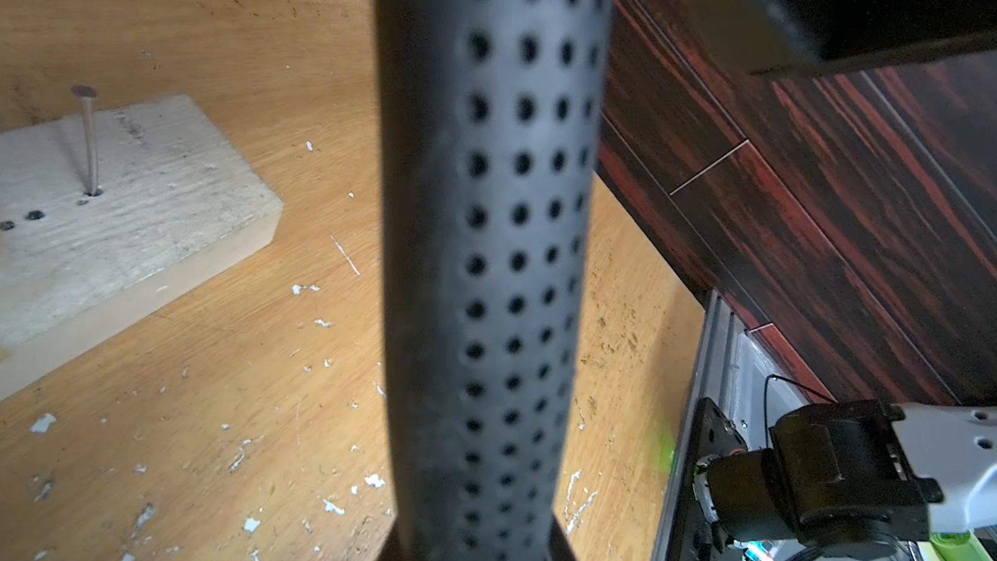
1. Report the horizontal and vertical correction that brings the gripper in line with the nail at (91, 135).
Left 14.9 cm, up 5.6 cm.
2. Gripper-to-wooden block alignment offset, please.
Left 16.2 cm, up 1.1 cm.
3. how far till the fingertips are even with the nail at (91, 135)
~10.7 cm.
4. Quick one: depth of the wooden block?
~14.5 cm.
